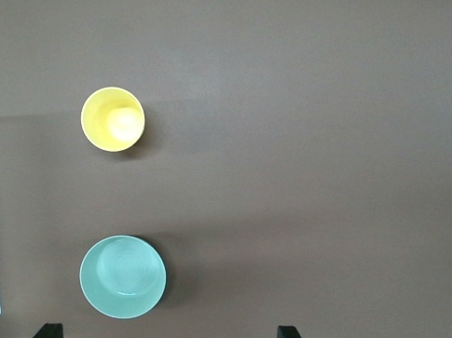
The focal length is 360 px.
Operator: Which vertical rule-of-thirds line is the mint-green bowl at (122, 269) farther from: left or right?
Robot: right
Operator: In the camera view, which side of the yellow cup, right or left, faces away from the gripper?
Robot: left
Operator: Which direction, right or left, would the yellow cup travel in this view if relocated to the gripper's other side?
Robot: right
